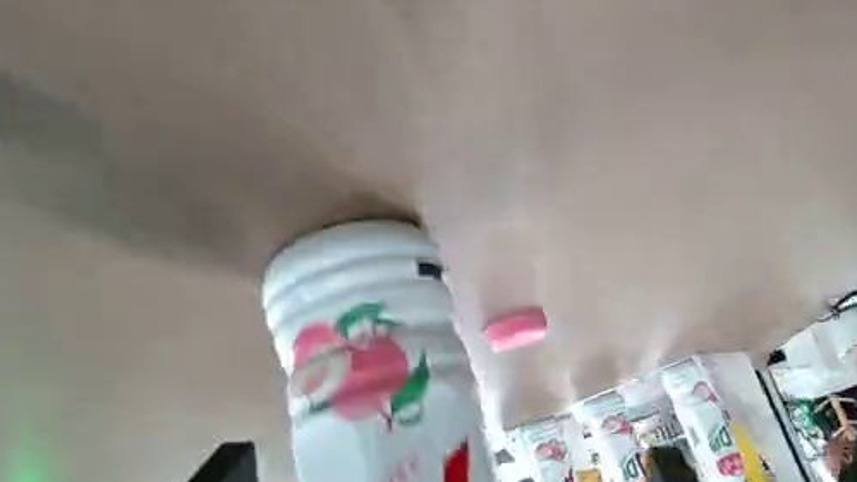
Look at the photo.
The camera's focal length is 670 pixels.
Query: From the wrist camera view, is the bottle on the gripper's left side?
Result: yes
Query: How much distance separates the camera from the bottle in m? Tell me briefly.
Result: The bottle sits about 0.194 m away.
